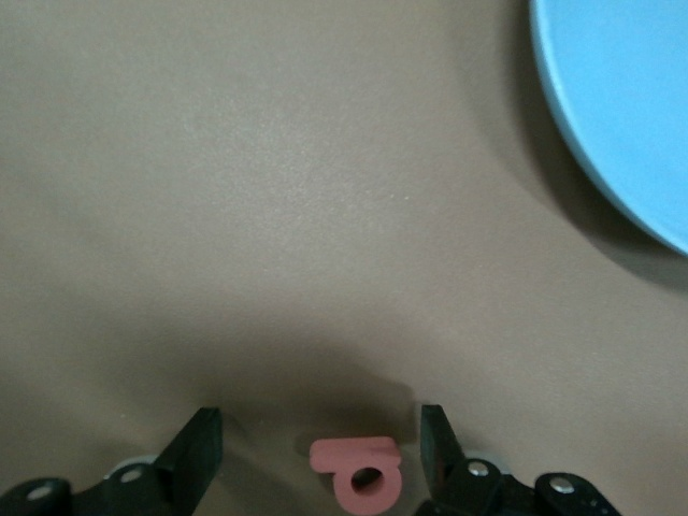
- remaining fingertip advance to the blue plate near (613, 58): 0.009 meters
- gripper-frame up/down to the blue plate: 0.142 meters up
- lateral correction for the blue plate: 0.114 meters to the right
